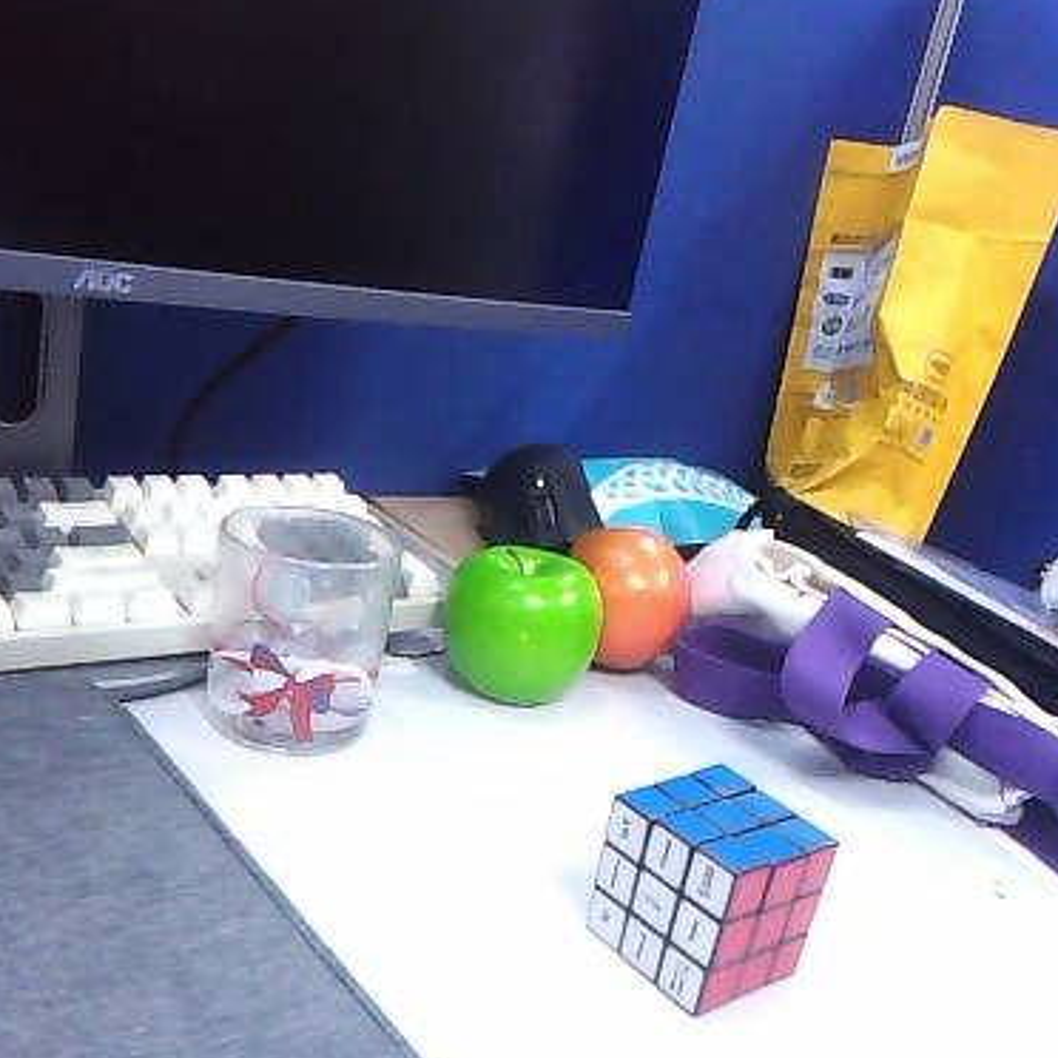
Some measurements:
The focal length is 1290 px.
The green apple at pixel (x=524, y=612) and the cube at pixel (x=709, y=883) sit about 223 millimetres from each other.
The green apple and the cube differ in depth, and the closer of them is the cube.
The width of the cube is 82 millimetres.
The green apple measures 75 millimetres across.
